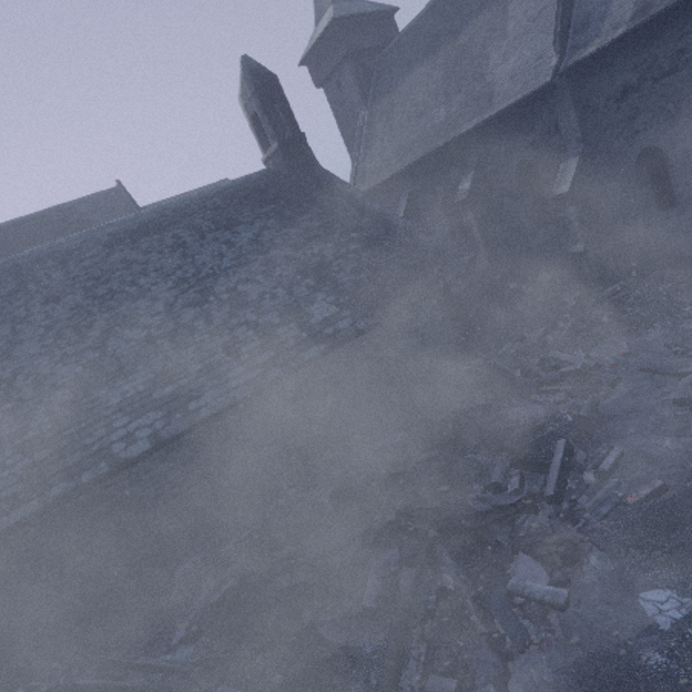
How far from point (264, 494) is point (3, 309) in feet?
30.7

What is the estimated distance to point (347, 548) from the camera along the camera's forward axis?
28.2 feet

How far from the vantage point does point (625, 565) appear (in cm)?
624

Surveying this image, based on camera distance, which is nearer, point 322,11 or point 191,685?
point 191,685

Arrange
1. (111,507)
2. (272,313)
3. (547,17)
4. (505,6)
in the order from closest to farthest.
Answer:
(111,507)
(272,313)
(547,17)
(505,6)

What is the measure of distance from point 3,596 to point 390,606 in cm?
862

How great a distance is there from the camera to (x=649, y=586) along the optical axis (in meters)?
5.80

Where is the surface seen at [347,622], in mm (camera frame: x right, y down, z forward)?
(32, 4015, 6972)

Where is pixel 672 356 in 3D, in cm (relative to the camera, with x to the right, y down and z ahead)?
(744, 26, 1087)

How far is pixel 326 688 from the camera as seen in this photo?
20.1 ft

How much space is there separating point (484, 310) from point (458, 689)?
1226cm

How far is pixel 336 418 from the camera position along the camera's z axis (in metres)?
14.0

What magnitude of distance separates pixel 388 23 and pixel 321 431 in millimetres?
23999

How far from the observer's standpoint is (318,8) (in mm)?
27670

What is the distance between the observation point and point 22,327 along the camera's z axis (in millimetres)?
14092

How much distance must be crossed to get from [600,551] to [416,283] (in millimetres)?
9956

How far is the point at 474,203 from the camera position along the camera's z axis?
19.0 meters

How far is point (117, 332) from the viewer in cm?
1395

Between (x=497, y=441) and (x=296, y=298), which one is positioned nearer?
(x=497, y=441)

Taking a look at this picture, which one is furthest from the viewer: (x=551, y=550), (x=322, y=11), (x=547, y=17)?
(x=322, y=11)

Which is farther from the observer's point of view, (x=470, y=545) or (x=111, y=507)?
(x=111, y=507)

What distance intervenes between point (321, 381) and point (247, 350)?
7.19 feet

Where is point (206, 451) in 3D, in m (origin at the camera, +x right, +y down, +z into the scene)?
(-3.46, 2.66, 12.28)
